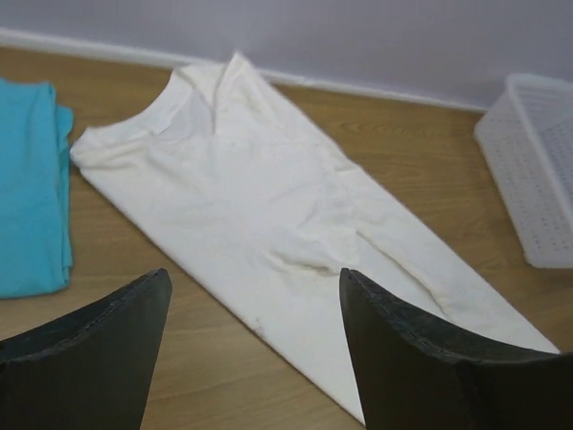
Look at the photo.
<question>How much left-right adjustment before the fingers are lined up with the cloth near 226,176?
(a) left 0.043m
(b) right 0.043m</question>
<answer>(a) left 0.043m</answer>
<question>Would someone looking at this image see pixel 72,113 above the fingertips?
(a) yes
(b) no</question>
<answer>(a) yes</answer>
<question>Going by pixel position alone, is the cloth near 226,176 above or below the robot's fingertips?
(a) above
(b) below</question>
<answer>(a) above</answer>
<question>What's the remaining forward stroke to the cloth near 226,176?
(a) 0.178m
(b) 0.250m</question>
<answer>(b) 0.250m</answer>
